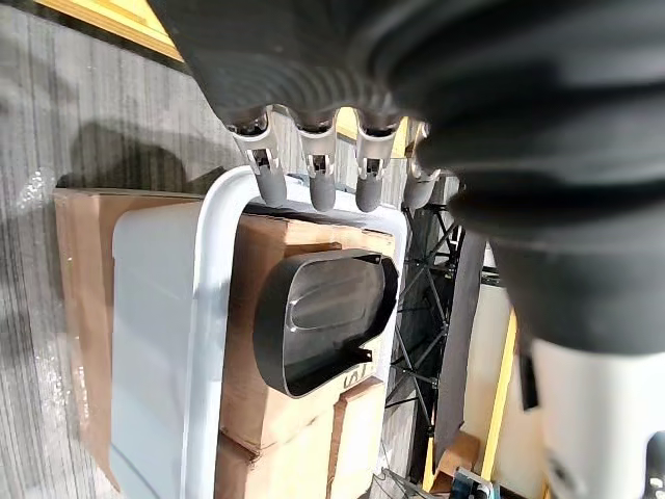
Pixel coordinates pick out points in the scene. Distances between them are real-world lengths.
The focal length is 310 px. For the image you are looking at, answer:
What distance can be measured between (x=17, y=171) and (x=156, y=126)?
25.6 centimetres

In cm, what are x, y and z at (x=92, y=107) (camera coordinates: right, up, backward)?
(-45.6, 28.0, -57.7)

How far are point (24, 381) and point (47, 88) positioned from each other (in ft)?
1.67

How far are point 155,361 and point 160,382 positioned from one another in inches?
0.89

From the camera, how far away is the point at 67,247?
0.53m

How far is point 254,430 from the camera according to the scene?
0.34 metres

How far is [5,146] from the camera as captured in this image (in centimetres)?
48.9

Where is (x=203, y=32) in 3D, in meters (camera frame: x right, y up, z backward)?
(-0.027, 0.045, -0.063)

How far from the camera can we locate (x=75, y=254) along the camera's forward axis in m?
0.51

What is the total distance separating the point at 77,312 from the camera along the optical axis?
1.823 feet

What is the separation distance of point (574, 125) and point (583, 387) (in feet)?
0.16

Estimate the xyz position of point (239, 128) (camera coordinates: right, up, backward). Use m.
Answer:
(-0.037, 0.048, -0.114)

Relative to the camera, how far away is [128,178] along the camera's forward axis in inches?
25.53

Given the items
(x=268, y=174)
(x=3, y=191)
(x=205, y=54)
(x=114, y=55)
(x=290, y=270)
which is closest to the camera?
(x=205, y=54)

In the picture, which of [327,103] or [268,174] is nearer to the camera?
[327,103]

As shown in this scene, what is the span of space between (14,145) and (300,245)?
21.33 inches

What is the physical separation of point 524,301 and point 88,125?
2.490 feet

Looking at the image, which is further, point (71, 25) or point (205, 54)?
point (71, 25)

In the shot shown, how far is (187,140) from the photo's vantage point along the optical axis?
73.7 centimetres

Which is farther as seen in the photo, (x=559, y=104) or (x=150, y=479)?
(x=150, y=479)

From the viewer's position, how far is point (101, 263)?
1.507 ft

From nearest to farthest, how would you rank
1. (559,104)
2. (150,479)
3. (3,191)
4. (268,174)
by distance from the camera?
1. (559,104)
2. (268,174)
3. (150,479)
4. (3,191)

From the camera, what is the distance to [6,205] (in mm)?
502
